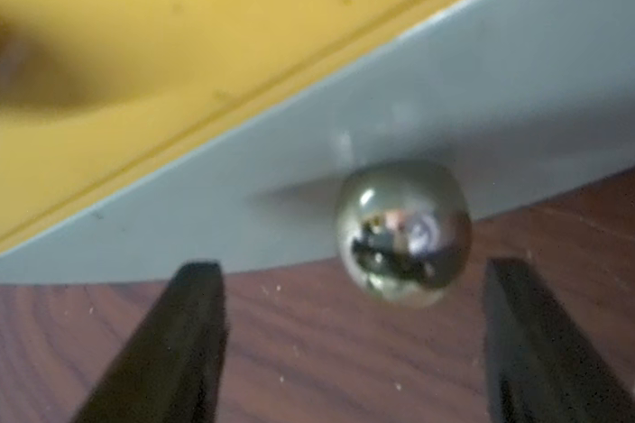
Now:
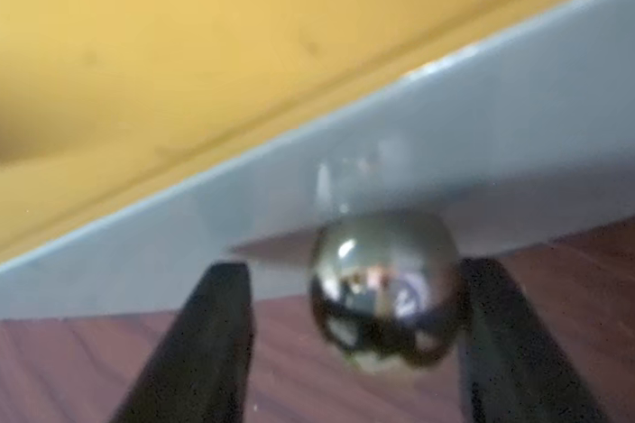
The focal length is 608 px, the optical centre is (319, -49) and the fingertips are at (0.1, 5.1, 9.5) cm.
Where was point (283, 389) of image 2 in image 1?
[307, 359]
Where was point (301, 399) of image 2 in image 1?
[324, 367]
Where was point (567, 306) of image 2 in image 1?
[568, 266]
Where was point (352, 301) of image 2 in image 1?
[373, 239]
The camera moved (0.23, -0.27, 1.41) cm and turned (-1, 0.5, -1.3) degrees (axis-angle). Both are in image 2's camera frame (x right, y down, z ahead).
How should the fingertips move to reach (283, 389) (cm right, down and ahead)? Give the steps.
Match in image 1: (307, 359)
Lens distortion: small
With the camera's turn undone = (307, 359) rotated by (1, -0.5, 1.3) degrees = (293, 343)
Parallax in y = 343 - 389 = -46 px
Pixels from centre = 343 - (-49) = 392 px
Depth = (focal length · move down - pixels from centre · move ahead) / parallax = (608 · (-0.27) - 392 · 1.41) / (-46) = (-164.16 - 552.72) / (-46) = -716.88 / (-46) = 15.6 cm
Right of the camera ≈ -1.0 cm
Down from the camera ≈ 10.5 cm
From the fingertips = (right, down, depth) - fingertips = (-1.0, 10.5, 15.6) - (0.1, 5.1, 9.5) = (-1.1, 5.4, 6.1) cm
Would the fingertips close on that exact spot? no
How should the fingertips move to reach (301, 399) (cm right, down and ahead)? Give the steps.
Match in image 1: (324, 367)
Lens distortion: small
With the camera's turn undone = (324, 367) rotated by (1, -0.5, 1.3) degrees = (309, 352)
Parallax in y = 352 - 399 = -47 px
Pixels from centre = 352 - (-49) = 401 px
Depth = (focal length · move down - pixels from centre · move ahead) / parallax = (608 · (-0.27) - 401 · 1.41) / (-47) = (-164.16 - 565.41) / (-47) = -729.57 / (-47) = 15.5 cm
Right of the camera ≈ -0.5 cm
Down from the camera ≈ 10.7 cm
From the fingertips = (right, down, depth) - fingertips = (-0.5, 10.7, 15.5) - (0.1, 5.1, 9.5) = (-0.6, 5.6, 6.0) cm
Would the fingertips close on that exact spot? no
